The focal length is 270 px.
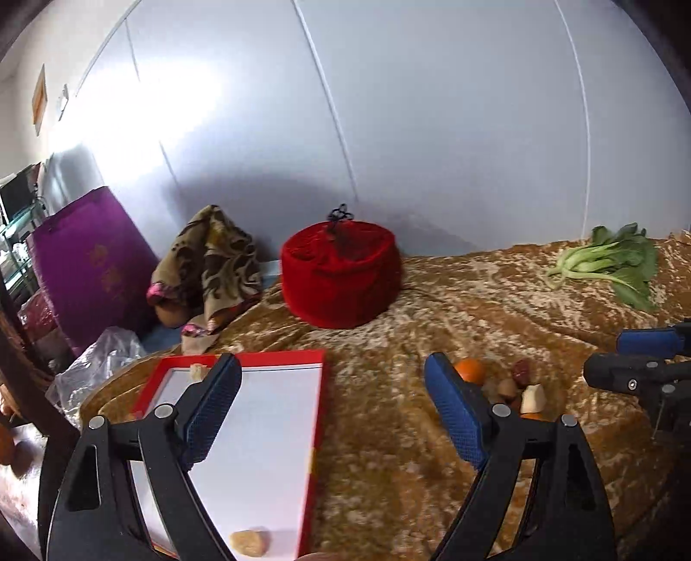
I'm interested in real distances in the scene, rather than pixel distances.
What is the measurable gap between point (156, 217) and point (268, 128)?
420mm

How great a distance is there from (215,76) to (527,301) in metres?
0.588

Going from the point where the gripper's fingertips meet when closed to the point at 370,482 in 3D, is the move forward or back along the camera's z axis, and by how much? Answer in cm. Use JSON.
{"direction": "forward", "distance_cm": 4.6}

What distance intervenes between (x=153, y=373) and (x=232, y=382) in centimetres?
32.0

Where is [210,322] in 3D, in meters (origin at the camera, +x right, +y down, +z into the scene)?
(-0.177, 0.056, 0.357)

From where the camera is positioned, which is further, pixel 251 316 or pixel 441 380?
pixel 251 316

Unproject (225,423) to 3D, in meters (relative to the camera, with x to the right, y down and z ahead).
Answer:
(-0.121, 0.157, 0.252)

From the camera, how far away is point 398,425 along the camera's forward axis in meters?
0.216

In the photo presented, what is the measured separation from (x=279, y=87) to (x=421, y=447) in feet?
1.591

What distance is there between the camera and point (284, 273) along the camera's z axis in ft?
1.171

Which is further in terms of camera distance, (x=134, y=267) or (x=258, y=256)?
(x=258, y=256)

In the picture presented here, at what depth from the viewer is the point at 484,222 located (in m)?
0.357

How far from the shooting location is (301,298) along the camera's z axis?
33.9 centimetres

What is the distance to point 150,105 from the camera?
0.373 metres

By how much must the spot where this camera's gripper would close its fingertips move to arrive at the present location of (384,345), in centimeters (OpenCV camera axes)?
(6.0, 3.6, 16.7)

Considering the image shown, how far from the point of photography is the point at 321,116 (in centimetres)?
33.4

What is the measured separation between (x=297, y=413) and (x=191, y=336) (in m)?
0.219

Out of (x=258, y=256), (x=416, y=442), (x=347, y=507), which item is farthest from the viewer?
(x=258, y=256)

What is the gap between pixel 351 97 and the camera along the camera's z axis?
30.4 centimetres

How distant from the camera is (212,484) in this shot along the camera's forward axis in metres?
0.187

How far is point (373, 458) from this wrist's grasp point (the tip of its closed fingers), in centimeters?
14.1

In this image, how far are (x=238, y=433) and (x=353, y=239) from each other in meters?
0.269

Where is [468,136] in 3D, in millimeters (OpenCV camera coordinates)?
(187, -202, 288)

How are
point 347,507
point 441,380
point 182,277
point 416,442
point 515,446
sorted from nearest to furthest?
point 515,446 < point 441,380 < point 347,507 < point 416,442 < point 182,277

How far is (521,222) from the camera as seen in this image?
0.333 metres

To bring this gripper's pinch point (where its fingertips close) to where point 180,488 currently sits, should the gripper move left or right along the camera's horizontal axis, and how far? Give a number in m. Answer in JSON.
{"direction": "left", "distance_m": 0.035}

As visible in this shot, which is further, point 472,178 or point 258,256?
point 258,256
